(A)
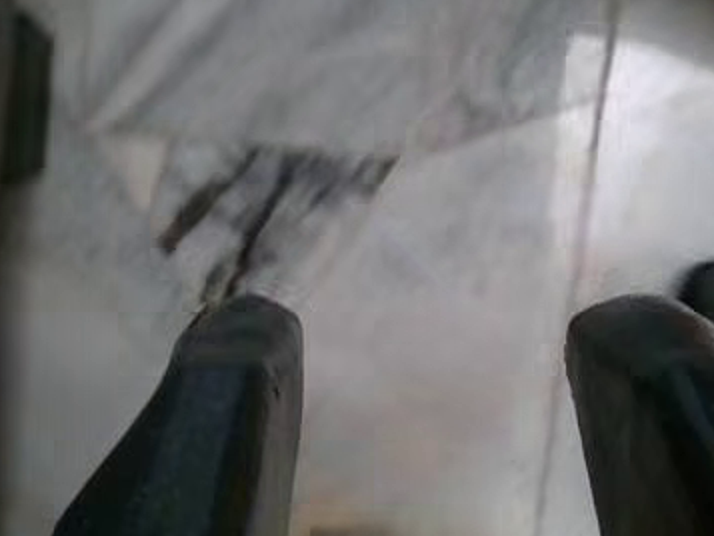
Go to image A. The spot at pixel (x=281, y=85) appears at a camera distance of 64.8 cm.
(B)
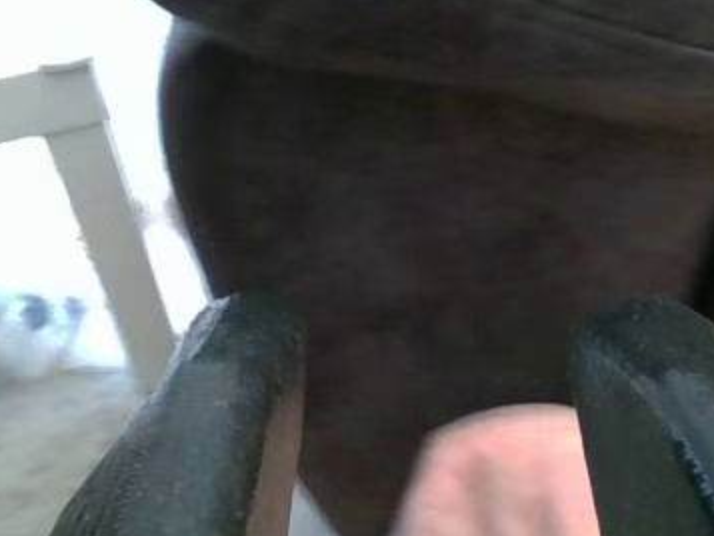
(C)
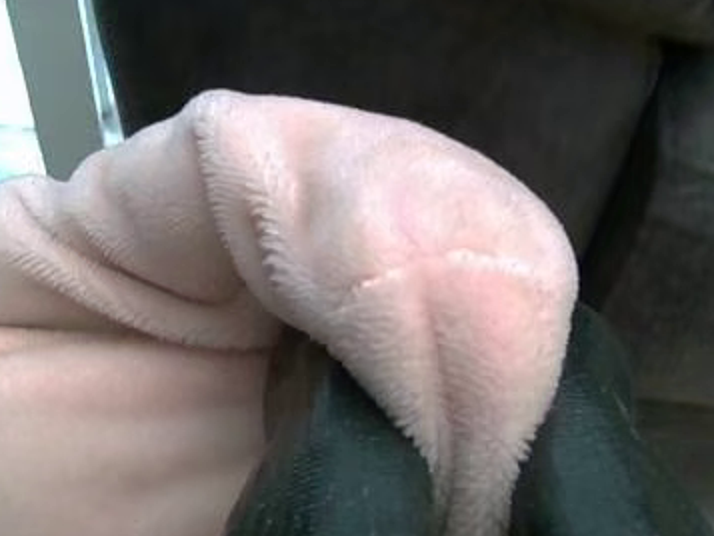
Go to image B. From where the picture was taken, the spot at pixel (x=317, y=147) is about 27.5 cm away.
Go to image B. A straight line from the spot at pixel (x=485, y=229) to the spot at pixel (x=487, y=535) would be 11.7 cm long.
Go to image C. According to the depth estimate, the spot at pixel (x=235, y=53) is 30.7 cm from the camera.
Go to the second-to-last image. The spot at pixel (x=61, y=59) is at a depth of 51.9 cm.
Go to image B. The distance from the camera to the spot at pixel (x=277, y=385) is 7.6 cm.
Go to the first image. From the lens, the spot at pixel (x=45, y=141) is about 70.2 cm away.
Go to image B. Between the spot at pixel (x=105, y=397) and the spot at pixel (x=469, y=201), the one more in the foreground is the spot at pixel (x=469, y=201).
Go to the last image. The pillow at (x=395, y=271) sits 6.4 cm from the camera.
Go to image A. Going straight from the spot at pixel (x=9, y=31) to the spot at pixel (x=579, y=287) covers 47.0 cm.
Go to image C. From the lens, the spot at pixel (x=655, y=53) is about 30.5 cm away.
